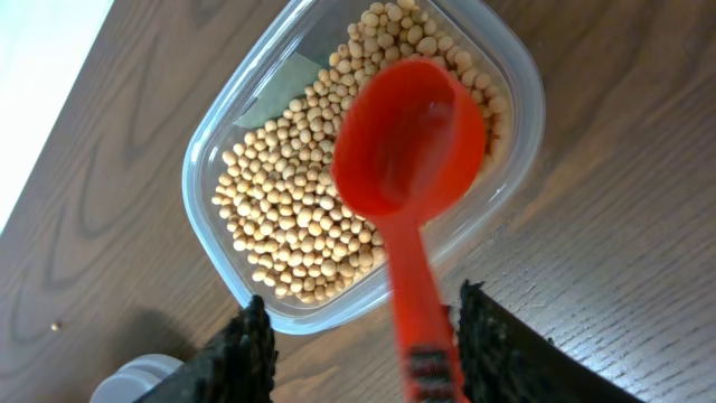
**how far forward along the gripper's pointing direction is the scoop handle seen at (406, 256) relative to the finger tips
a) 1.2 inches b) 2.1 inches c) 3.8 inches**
a) 1.2 inches

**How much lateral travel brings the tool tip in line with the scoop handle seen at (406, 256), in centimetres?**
Right by 1.7 centimetres.

